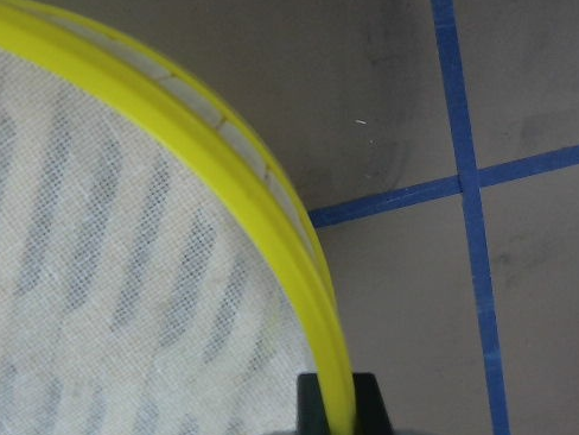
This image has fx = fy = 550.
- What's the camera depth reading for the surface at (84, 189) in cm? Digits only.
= 14.3
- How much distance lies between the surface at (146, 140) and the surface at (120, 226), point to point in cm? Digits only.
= 2.5
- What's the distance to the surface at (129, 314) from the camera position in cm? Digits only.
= 15.3
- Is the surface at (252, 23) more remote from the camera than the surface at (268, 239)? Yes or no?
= Yes
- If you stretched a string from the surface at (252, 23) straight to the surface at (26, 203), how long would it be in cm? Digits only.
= 14.3
